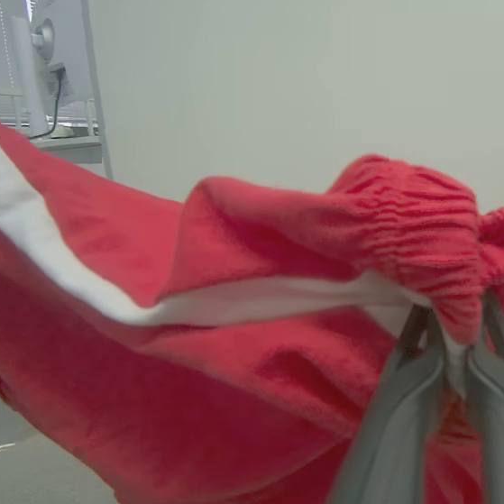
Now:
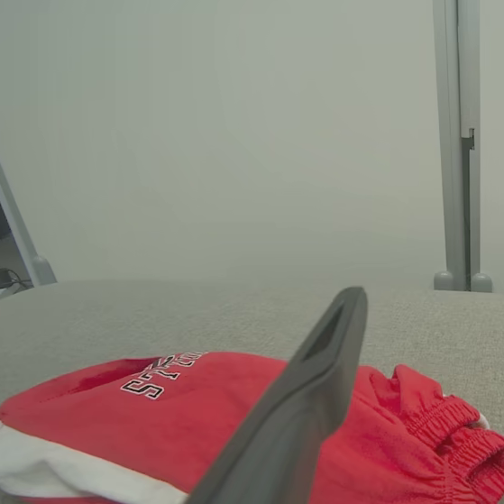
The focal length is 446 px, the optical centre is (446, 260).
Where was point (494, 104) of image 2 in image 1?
out of view
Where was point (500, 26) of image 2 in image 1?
out of view
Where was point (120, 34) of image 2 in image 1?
[244, 175]
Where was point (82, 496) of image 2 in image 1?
out of view
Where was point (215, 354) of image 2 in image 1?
out of view
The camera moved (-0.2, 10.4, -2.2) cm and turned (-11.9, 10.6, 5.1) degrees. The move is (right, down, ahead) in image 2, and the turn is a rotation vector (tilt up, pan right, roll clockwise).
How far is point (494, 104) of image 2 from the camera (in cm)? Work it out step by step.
Match in image 1: out of view, so can't triangulate
Estimated depth ≈ 71.7 cm
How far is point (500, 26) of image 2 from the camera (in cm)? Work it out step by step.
Match in image 1: out of view, so can't triangulate
Estimated depth ≈ 66.9 cm
